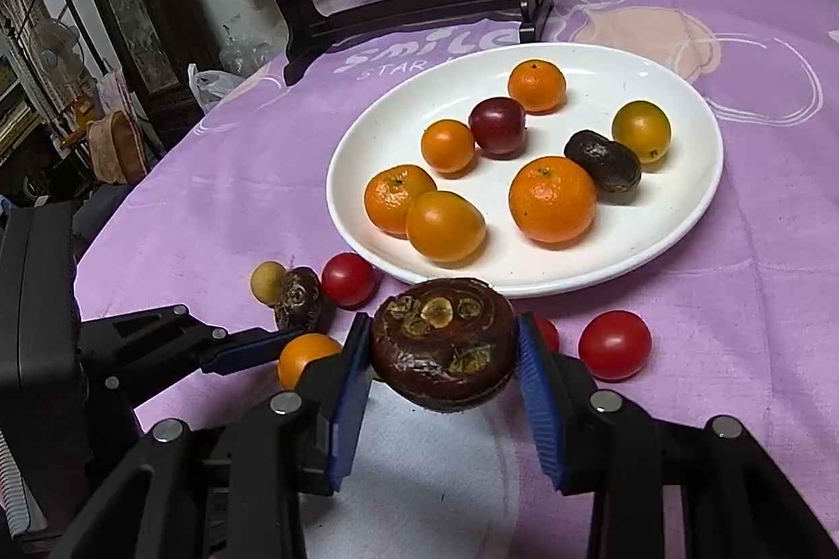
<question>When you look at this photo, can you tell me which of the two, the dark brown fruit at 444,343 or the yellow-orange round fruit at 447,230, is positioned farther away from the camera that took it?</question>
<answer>yellow-orange round fruit</answer>
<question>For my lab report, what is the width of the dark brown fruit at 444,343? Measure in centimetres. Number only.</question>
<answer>3.9</answer>
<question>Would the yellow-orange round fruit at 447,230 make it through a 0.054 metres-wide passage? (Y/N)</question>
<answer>Y</answer>
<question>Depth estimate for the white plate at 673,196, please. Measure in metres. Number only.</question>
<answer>0.214</answer>
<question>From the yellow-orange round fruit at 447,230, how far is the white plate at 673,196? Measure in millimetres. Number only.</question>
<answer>131</answer>
